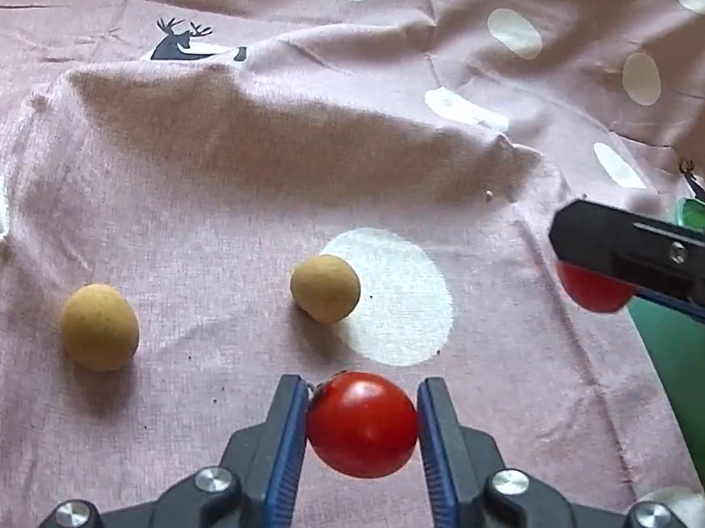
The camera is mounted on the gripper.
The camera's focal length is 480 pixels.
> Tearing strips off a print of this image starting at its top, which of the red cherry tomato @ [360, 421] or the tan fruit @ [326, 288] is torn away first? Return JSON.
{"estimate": "the tan fruit"}
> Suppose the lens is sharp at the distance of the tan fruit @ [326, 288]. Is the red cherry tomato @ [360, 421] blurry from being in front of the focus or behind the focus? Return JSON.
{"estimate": "in front of the focus"}
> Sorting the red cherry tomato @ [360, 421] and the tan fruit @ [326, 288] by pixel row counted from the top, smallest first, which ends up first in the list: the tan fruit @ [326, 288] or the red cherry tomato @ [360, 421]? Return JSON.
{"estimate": "the tan fruit"}
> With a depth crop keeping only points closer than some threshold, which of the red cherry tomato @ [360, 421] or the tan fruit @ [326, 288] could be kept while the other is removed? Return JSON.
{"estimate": "the red cherry tomato"}
